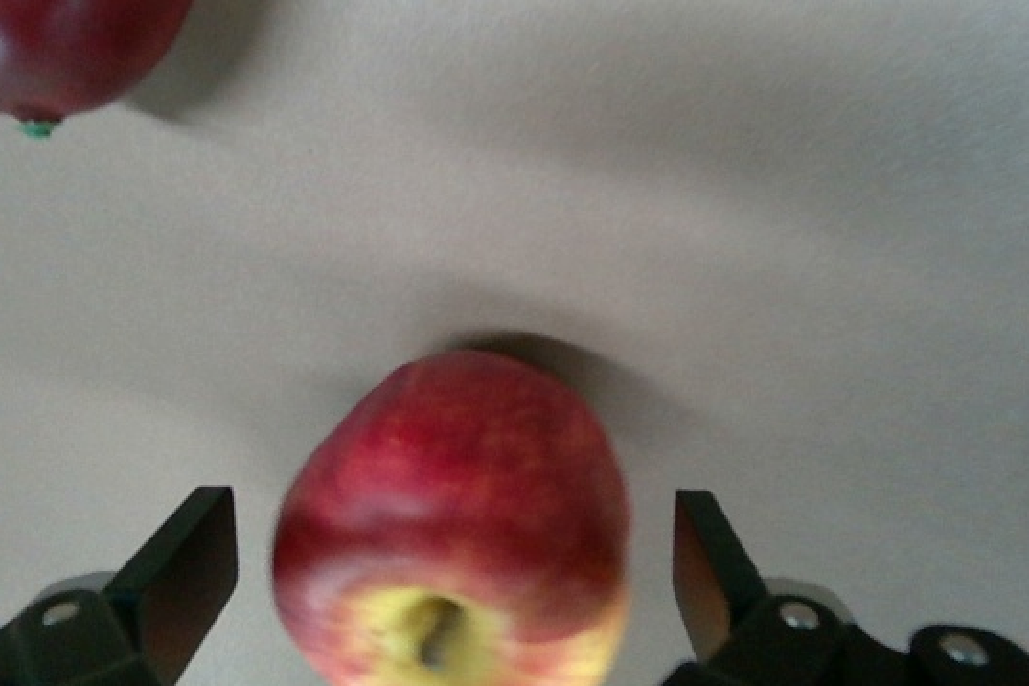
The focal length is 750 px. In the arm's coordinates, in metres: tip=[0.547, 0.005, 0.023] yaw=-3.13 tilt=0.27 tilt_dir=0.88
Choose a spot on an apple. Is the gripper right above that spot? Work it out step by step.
Apple: pixel (449, 547)
Spot straight below the gripper: (453, 530)
Error right in the image ~ 0.008 m
Error up in the image ~ 0.024 m, ignoring height (the point only appears below the landing spot because of the viewpoint)
Image right, in the arm's axes = (cos(yaw), sin(yaw)) = (cos(-3.13), sin(-3.13)) = (-1.000, -0.012)
Image up, in the arm's axes = (-sin(yaw), cos(yaw)) = (0.012, -1.000)
Move = error right * image right + error up * image up = 0.008 * (-1.000, -0.012) + 0.024 * (0.012, -1.000) = (-0.008, -0.024) m
Goal = tip + move = (0.547, 0.005) + (-0.008, -0.024) = (0.539, -0.019) m
Distance to move = sqrt((-0.008)**2 + (-0.024)**2) = 0.025 m
Lined up (within 0.02 m)? 0.025 >= 0.02, so no
